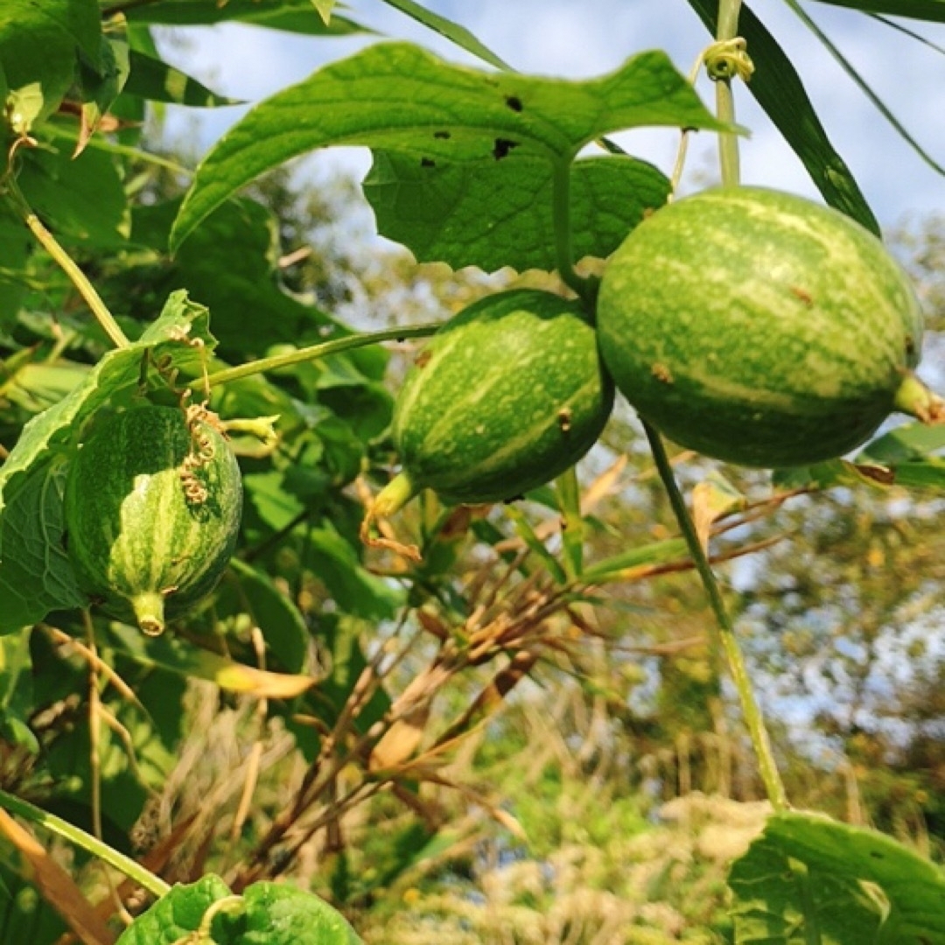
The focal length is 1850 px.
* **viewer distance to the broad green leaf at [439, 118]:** 32.8 centimeters
